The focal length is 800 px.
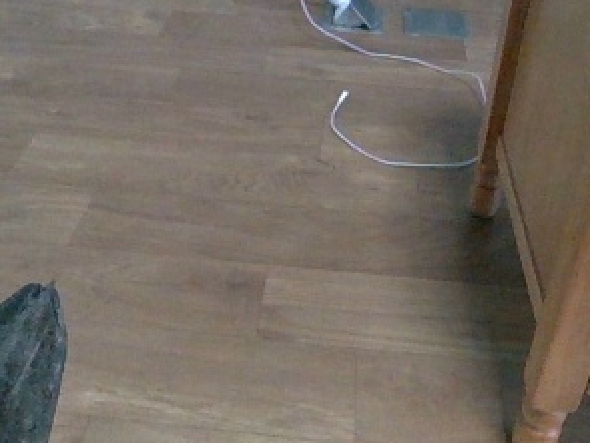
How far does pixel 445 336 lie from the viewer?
2.778ft

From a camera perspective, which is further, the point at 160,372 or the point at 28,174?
the point at 28,174

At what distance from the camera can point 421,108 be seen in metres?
1.22

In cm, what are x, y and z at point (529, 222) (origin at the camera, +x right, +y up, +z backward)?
(22.1, 0.0, -75.2)

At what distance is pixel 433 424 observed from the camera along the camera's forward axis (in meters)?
0.76

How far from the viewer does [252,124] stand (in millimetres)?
1164

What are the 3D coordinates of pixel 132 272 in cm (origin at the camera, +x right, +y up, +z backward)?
(-18.5, -5.7, -91.5)

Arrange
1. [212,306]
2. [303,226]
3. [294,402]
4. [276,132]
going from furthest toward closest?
[276,132], [303,226], [212,306], [294,402]

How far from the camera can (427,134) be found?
115.3cm

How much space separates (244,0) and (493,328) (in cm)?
90.3

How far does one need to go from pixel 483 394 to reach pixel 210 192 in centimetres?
43.3

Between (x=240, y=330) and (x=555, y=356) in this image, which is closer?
(x=555, y=356)

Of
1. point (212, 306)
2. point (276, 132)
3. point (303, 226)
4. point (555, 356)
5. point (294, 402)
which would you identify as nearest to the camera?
point (555, 356)

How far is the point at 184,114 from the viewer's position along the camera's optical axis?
1.18 metres

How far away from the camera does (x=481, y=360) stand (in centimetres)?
81.9

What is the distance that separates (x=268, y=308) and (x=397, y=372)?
15.8 cm

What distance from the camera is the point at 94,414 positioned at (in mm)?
758

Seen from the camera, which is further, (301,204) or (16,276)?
(301,204)

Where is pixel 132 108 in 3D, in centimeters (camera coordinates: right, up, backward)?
(-24.4, 17.0, -119.0)

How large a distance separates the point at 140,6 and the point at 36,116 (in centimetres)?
41.5

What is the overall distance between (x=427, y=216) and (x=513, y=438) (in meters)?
0.35

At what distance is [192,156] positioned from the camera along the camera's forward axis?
1.09 meters

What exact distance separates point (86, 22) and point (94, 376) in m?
0.83
